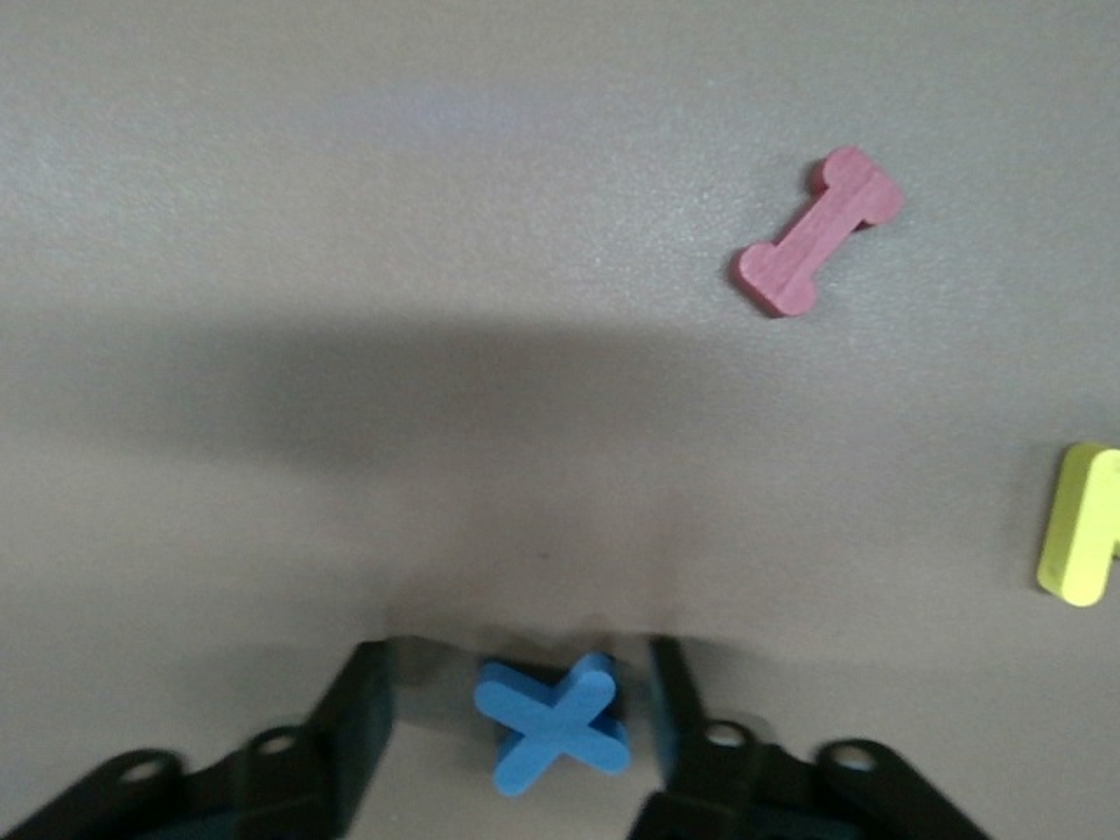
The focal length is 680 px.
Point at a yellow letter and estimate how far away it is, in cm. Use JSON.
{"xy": [1080, 525], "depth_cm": 13.7}
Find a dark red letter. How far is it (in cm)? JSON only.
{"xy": [819, 230], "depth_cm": 13.0}
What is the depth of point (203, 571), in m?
0.15
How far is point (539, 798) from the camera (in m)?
0.16
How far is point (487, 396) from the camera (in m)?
0.14
